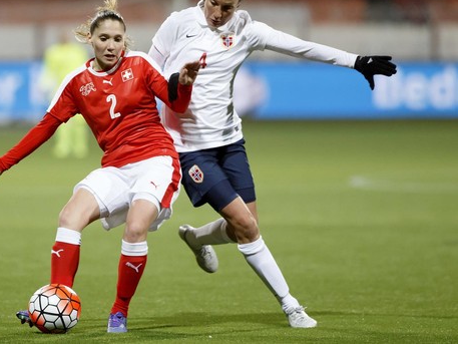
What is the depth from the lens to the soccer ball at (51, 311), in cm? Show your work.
Edges: (28, 308), (81, 308)
True size across the line of sight ≈ 29.4 cm
Size in pixels = 81 - 28 = 53 px
Focal length ≈ 2190 px
Distance = focal length × true size / size in pixels = 2190 × 29.4 / 53 = 1214.8 cm
